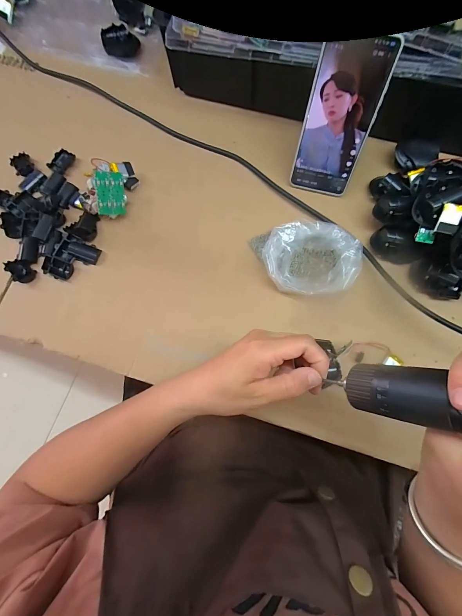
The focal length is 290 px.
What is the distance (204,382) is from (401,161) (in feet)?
1.31

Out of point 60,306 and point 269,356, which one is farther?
point 60,306

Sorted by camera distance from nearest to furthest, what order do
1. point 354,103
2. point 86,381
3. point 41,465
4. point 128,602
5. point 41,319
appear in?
point 128,602, point 41,465, point 354,103, point 41,319, point 86,381

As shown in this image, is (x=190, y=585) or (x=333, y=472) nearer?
(x=190, y=585)

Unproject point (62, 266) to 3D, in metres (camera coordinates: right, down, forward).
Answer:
(-0.224, -0.056, 0.387)

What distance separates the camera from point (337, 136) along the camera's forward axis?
1.174ft

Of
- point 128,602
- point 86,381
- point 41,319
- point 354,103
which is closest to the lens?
point 128,602

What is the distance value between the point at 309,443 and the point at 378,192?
362 millimetres

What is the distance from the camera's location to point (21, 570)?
20.4cm

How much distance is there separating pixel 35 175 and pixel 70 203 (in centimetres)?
7.0

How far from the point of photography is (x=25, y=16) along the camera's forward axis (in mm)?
523

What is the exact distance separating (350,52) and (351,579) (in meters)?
0.47

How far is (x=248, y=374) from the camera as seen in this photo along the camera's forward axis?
0.24 meters

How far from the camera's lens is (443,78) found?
323 millimetres

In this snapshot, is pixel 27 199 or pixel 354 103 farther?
pixel 27 199

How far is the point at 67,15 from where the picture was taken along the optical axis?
0.53 meters

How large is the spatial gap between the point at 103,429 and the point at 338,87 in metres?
0.45

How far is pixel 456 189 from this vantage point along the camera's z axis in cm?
32.3

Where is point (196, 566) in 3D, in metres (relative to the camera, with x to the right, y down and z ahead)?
(-0.026, 0.196, 0.221)

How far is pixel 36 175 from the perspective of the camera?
0.42 m

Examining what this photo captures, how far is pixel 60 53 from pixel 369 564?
2.627 feet

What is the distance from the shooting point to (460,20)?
28.1 centimetres

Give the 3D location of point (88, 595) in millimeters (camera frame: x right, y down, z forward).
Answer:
(-94, 190, 192)
